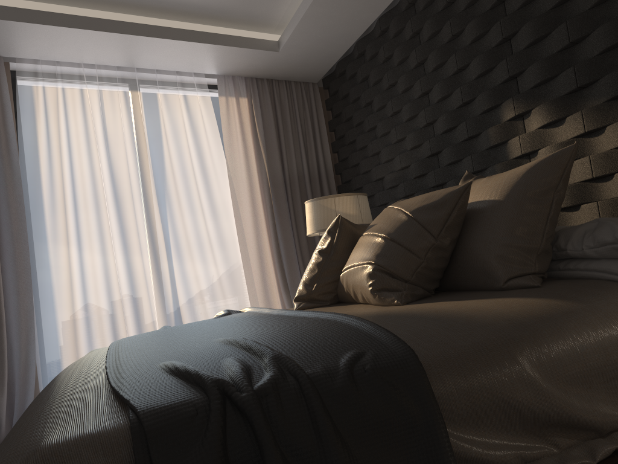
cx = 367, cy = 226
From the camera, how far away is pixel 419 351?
47.0 inches

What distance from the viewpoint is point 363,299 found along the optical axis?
201 cm

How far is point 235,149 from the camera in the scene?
14.5ft

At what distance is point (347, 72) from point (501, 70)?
193 centimetres

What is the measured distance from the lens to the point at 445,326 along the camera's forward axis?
1339 mm

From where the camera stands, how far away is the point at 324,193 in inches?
190

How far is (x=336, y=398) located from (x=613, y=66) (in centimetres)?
184

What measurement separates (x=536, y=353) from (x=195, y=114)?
3.73 meters

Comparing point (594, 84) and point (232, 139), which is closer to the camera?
point (594, 84)

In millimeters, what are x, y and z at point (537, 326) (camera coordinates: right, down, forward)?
(425, 250, 1328)

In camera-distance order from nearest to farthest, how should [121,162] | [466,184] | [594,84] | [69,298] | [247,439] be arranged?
[247,439] < [466,184] < [594,84] < [69,298] < [121,162]

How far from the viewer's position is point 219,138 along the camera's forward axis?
441 cm

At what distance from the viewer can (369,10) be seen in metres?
3.69

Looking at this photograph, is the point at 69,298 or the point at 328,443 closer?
the point at 328,443

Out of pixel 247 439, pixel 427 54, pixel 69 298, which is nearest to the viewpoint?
pixel 247 439

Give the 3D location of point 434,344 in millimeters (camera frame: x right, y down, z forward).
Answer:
(155, 273, 1231)

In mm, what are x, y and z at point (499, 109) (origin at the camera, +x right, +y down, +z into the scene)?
(697, -617, 2800)

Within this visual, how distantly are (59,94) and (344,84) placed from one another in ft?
7.01

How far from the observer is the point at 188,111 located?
170 inches

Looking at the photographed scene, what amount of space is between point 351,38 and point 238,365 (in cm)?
349

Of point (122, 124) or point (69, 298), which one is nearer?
point (69, 298)

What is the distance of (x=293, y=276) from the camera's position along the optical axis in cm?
450

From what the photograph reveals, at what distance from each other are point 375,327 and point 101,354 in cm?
121
